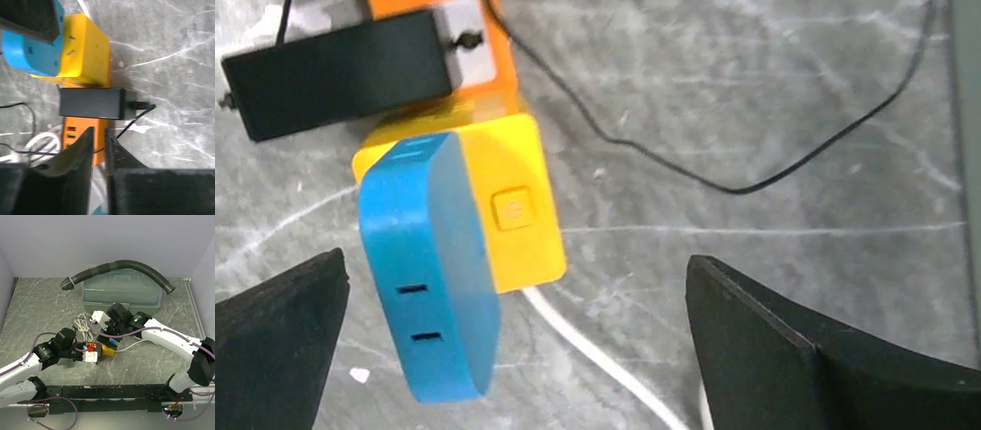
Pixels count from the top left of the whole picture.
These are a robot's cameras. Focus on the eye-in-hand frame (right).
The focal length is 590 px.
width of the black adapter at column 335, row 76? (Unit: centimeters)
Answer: 2.8
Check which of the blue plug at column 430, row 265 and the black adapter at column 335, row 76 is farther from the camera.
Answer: black adapter
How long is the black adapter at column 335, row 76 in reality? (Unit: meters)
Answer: 0.072
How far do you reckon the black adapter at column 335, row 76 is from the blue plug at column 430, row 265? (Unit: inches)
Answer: 3.4
